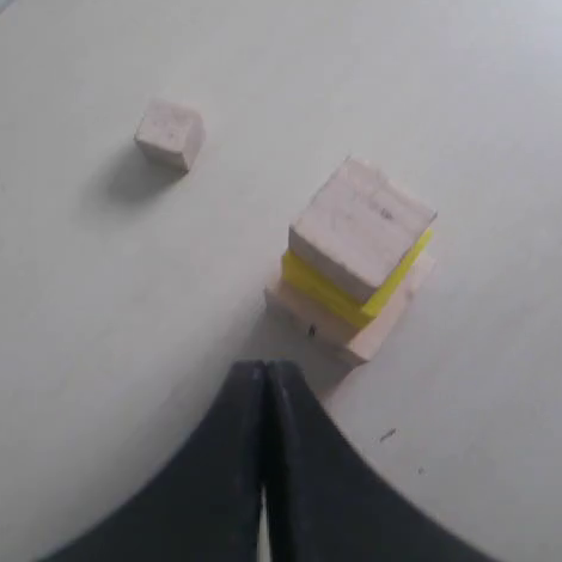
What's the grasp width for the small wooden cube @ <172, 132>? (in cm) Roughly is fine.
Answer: Best guess: 5 centimetres.
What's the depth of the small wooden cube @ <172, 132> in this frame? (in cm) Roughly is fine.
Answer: Depth: 45 centimetres.
